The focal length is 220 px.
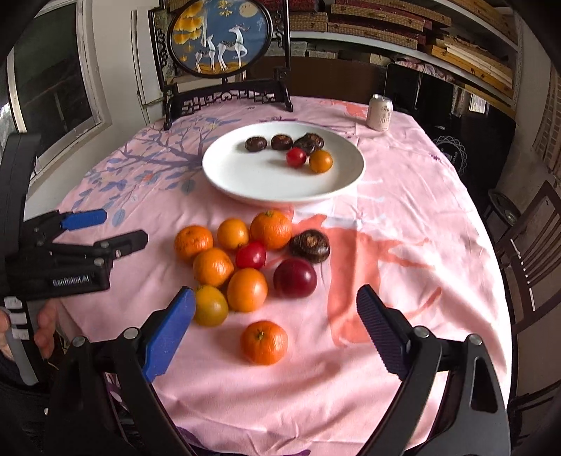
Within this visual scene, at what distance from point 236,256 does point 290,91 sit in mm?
1249

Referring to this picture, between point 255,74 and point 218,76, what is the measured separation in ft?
2.588

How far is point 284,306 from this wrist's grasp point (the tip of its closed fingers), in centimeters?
7.3

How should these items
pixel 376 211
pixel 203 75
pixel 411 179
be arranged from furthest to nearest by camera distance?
pixel 203 75, pixel 411 179, pixel 376 211

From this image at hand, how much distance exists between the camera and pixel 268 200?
23.8 centimetres

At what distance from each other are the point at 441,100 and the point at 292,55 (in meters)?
1.996

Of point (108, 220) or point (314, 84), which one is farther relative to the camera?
point (314, 84)

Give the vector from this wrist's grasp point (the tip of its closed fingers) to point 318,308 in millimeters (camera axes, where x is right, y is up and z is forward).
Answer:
(38, -38, 61)

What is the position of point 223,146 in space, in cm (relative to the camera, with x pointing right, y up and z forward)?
(-9.7, 14.8, 35.8)

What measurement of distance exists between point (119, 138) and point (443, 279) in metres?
1.659

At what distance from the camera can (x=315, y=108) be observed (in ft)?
1.904

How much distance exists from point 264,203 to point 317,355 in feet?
0.565

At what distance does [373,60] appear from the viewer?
880 millimetres

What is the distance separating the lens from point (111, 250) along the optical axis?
119 mm

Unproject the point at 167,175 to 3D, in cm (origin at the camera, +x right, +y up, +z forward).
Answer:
(-20.0, 9.7, 34.8)

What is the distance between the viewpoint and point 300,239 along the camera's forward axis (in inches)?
8.74

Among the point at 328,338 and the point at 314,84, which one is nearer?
the point at 328,338

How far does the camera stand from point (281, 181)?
0.313m

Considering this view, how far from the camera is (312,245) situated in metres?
0.216

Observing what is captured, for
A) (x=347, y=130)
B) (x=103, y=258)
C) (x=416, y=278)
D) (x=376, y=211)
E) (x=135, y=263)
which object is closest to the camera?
(x=103, y=258)

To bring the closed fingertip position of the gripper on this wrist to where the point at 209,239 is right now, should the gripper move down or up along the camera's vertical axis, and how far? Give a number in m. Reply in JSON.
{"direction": "up", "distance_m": 0.025}

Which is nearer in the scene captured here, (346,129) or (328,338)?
(328,338)

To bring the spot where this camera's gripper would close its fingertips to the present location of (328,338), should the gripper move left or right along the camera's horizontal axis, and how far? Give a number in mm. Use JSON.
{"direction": "right", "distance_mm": 43}

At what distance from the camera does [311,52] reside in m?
0.965

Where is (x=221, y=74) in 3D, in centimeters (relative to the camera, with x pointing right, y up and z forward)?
(-16.6, 45.8, 50.6)

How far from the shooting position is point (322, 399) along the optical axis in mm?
125

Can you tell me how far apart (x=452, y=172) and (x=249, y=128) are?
44.2 cm
